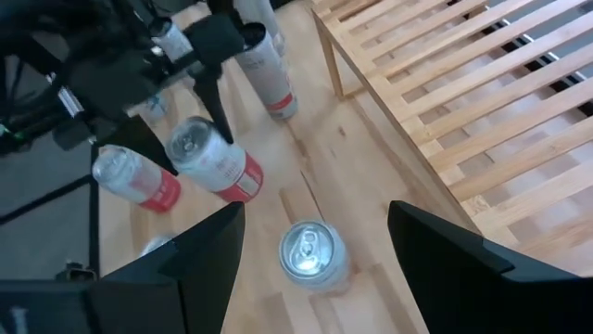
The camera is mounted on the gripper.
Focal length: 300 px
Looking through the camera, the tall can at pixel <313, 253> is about 277 millimeters away.
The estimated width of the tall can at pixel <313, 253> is 67 millimeters.
